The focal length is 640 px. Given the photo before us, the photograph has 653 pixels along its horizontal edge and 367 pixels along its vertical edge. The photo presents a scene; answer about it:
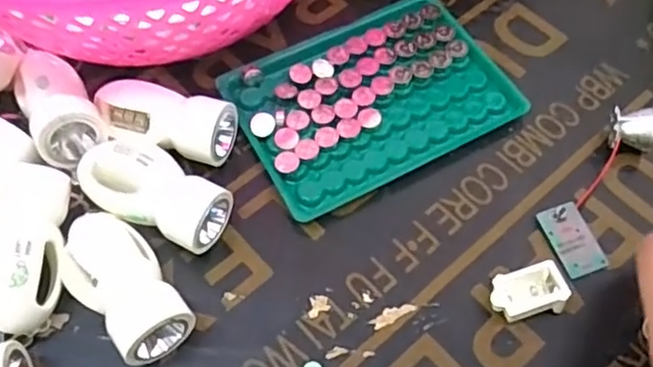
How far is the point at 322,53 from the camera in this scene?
0.33 meters

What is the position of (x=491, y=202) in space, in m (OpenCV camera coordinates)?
(0.076, 0.009, 0.294)

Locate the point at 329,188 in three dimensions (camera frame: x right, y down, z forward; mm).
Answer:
(2, 2, 299)

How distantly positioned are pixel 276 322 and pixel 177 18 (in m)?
0.13

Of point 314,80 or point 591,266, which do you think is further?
point 314,80

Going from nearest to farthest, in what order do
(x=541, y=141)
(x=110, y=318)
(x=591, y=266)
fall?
(x=110, y=318) → (x=591, y=266) → (x=541, y=141)

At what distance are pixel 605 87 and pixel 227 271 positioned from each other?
0.688 feet

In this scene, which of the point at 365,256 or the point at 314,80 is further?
the point at 314,80

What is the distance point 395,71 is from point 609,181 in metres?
0.12

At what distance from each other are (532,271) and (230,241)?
131 millimetres

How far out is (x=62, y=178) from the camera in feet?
0.94

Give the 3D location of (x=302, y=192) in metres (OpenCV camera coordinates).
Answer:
(-0.011, 0.004, 0.298)

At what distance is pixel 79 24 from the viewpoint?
27.0cm

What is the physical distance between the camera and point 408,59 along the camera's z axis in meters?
0.33

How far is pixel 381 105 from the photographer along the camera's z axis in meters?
0.32

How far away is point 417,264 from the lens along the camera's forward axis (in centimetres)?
28.0

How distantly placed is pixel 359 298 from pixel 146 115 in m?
0.13

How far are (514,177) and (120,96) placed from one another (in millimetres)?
187

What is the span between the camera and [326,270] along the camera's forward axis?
281 millimetres

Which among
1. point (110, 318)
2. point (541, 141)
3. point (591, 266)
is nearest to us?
point (110, 318)

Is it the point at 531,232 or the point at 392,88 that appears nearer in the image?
the point at 531,232

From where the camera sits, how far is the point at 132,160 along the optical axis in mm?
275

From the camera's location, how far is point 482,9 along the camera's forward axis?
0.36 meters
